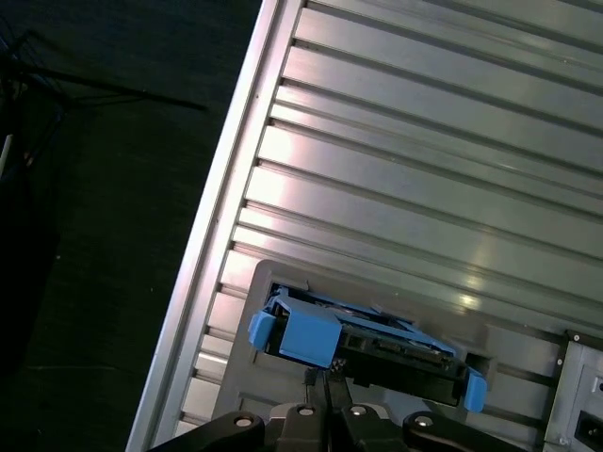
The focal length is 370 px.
Of the disk seen at (378, 343) and the point at (172, 55), the one sitting further away is the point at (172, 55).
Along the camera's viewing axis, the point at (135, 276) is 112.2 centimeters out.
distance from the disk seen at (378, 343) to the point at (123, 368) is roughly 114.2 centimeters
Measured from the camera, the point at (356, 230) is 34.0 centimeters away.
The front-to-back separation from the point at (510, 40) back to the point at (233, 36) is 82.7 centimeters.
The distance between the lens and the point at (138, 99) is 112.0 centimeters.
In camera coordinates, the point at (123, 368) has a depth of 110.8 centimeters.
